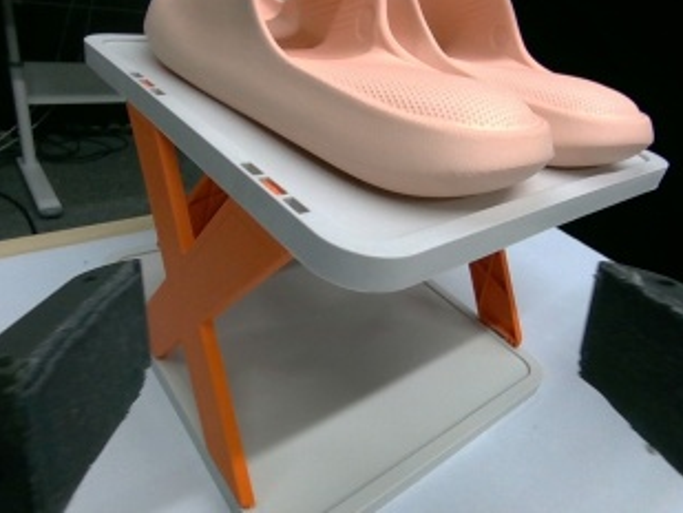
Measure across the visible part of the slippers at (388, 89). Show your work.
Actual span ~ 19.5 cm
Edges: (200, 89), (611, 89)
Span in the image = 611 - 200 = 411 px
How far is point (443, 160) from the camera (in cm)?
15.2
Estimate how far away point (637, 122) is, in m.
0.211
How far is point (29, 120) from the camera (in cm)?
166.2
